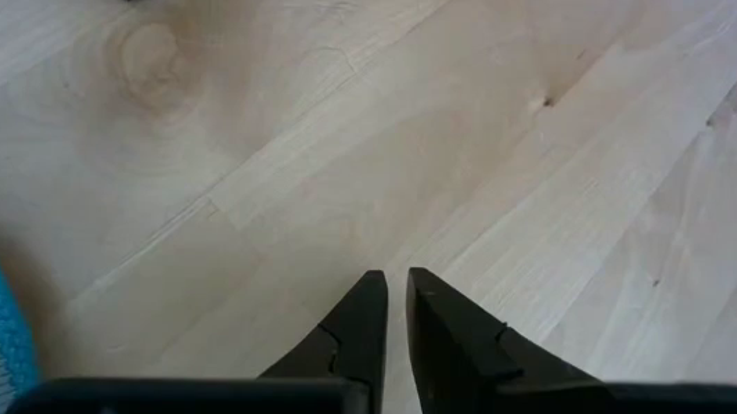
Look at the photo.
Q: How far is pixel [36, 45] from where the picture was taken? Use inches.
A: 3.8 inches.
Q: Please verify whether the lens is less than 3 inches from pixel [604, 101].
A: Nope.
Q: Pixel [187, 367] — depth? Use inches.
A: 3.9 inches.
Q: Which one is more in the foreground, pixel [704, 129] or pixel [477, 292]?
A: Pixel [477, 292].
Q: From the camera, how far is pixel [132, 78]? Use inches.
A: 4.1 inches.
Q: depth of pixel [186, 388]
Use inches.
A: 1.4 inches.
